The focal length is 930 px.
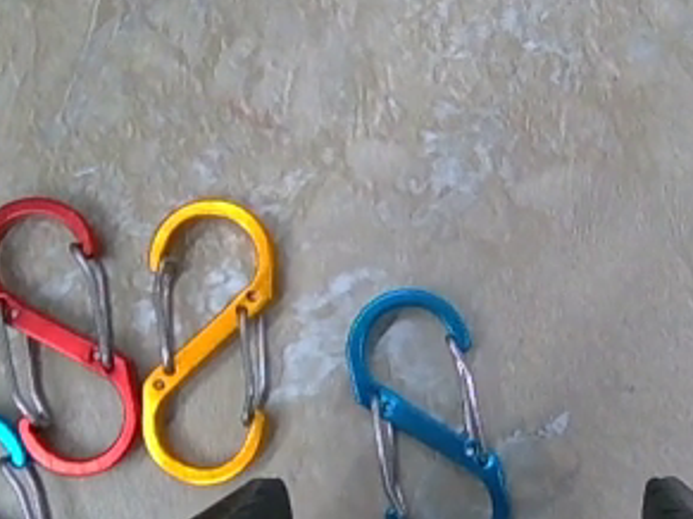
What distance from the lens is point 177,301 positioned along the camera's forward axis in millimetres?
178

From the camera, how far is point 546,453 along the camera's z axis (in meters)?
0.17

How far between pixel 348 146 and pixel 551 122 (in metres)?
0.04

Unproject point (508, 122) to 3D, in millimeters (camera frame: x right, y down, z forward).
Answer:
(31, -26, 175)

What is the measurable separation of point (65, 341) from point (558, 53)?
0.10 meters

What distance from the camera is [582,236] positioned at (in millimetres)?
171

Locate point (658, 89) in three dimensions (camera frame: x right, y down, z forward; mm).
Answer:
(59, -33, 172)

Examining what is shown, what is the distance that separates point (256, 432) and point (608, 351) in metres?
0.07

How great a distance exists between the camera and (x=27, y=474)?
17.7 cm

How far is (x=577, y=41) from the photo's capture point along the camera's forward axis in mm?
176

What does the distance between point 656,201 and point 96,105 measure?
4.19 inches

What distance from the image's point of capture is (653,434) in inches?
6.46

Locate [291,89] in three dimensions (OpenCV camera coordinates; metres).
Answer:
(-0.009, -0.032, 0.182)

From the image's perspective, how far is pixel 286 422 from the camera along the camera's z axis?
0.17 m

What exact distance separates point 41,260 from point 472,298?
0.08 meters

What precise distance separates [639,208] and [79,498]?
0.12 m

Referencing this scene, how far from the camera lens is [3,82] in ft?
0.62

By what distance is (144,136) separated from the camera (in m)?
0.18
